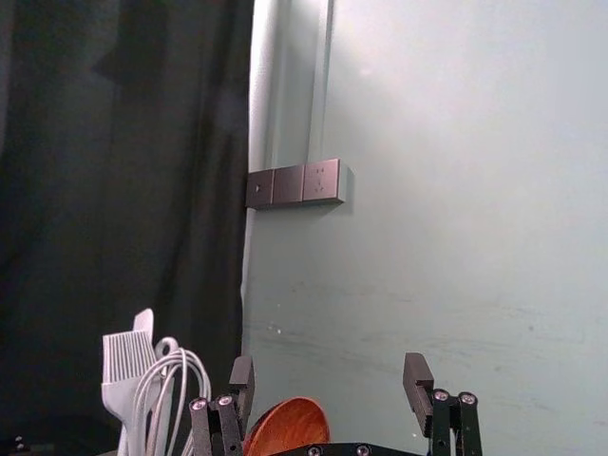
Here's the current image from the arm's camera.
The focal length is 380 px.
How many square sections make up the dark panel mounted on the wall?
The panel on the wall has three square sections.

Depth estimate for pixel (316, 35), please. (Unit: mm) Answer in a sentence.
It's 909 mm away.

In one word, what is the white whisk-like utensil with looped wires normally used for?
Whisking

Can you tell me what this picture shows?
A gripper's two dark fingers point toward a pale wall with a socket and switch panel, with a black curtain, white kitchen utensils and a reddish-brown wooden bowl-like object nearby.

